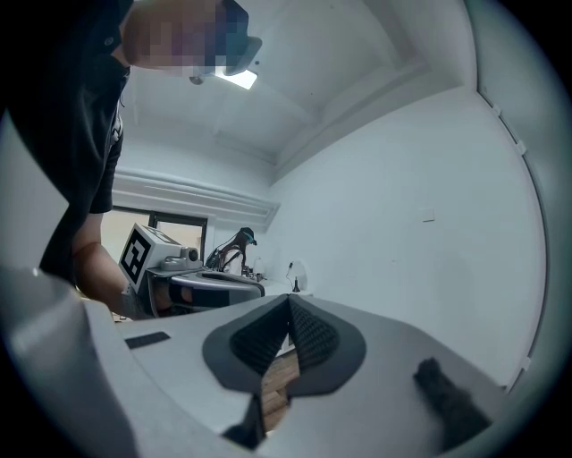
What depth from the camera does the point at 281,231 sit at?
2.25 metres

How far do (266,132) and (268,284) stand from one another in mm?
2749

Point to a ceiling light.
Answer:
(233, 78)

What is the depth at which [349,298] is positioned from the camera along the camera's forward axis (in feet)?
3.84

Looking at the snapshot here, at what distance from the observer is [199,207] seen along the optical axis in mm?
2035

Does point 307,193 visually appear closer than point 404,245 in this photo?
No

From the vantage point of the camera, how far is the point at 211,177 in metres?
2.10

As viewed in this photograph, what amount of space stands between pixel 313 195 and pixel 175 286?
1.76 metres

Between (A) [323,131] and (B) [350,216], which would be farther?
(A) [323,131]

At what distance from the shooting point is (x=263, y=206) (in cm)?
238.1

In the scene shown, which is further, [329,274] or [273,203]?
[273,203]

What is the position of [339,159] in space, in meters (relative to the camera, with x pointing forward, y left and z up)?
(1.451, -0.616, 0.822)

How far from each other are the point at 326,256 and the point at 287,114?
2.38 m

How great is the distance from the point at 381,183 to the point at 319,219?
2.589 ft

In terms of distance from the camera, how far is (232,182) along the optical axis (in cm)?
231.4

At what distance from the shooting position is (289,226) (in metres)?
2.09

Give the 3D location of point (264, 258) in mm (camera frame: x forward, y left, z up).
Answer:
(2583, 459, -582)

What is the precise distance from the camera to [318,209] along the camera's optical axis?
1.64 m
